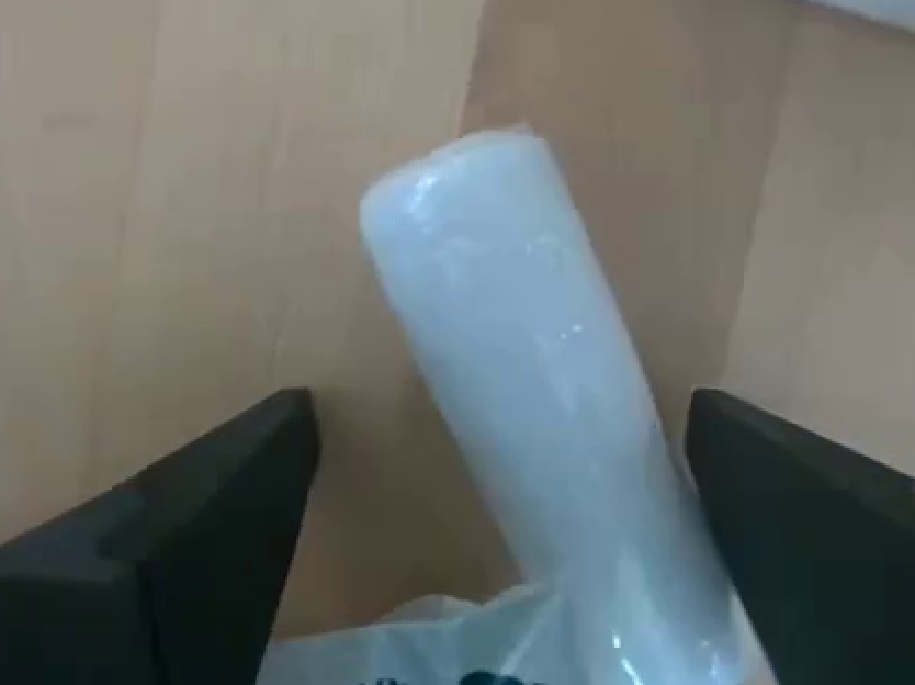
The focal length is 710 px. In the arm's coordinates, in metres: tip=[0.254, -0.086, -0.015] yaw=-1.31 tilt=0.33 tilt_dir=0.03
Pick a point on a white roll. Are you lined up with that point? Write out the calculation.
White roll: pixel (545, 475)
Spot straight below the gripper: (495, 444)
Gap right in the image ≈ 0.005 m
Gap up in the image ≈ -0.002 m
Image right, in the arm's axes = (cos(yaw), sin(yaw)) = (cos(-1.31), sin(-1.31)) = (0.258, -0.966)
Image up, in the arm's axes = (-sin(yaw), cos(yaw)) = (0.966, 0.258)
Move = gap right × image right + gap up × image up = 0.005 × (0.258, -0.966) + (-0.002) × (0.966, 0.258) = (-0.001, -0.005) m
Target = tip + move = (0.254, -0.086) + (-0.001, -0.005) = (0.253, -0.091) m
Length of the move = √((-0.001)² + (-0.005)²) = 0.005 m
Lined up (within 0.02 m)? 0.005 < 0.02, so yes
